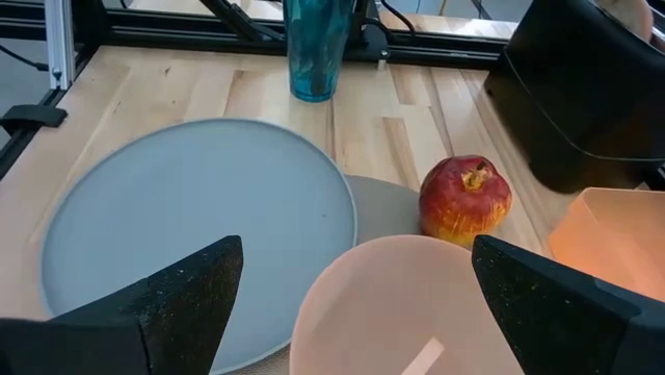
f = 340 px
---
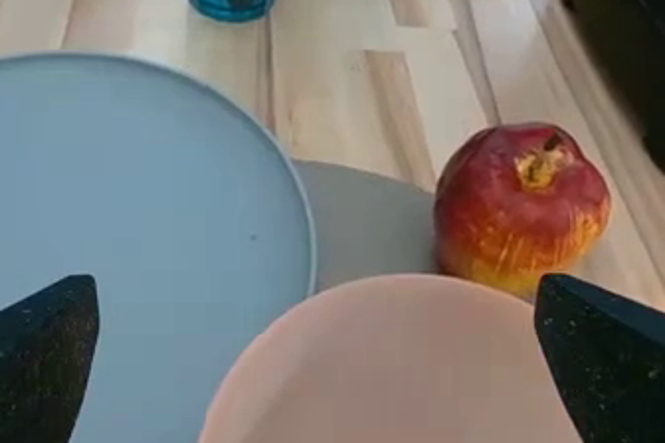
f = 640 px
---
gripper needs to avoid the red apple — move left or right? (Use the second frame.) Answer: left
